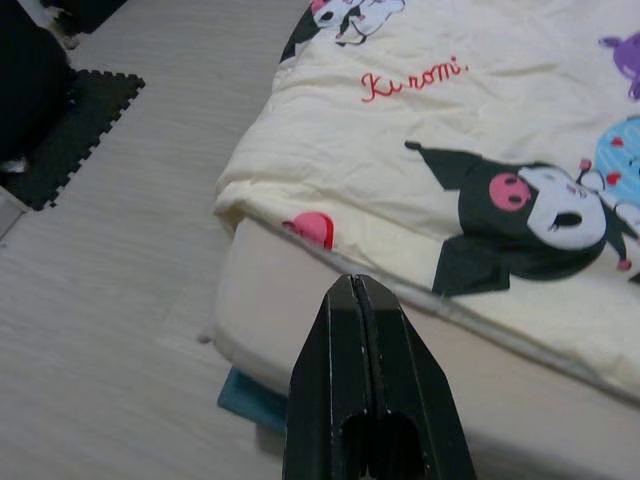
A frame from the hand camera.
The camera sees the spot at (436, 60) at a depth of 19 inches.
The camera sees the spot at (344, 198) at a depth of 17 inches.
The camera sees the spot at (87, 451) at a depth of 31 inches.
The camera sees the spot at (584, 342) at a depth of 13 inches.
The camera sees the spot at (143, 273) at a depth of 36 inches.
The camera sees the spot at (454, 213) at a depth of 15 inches.
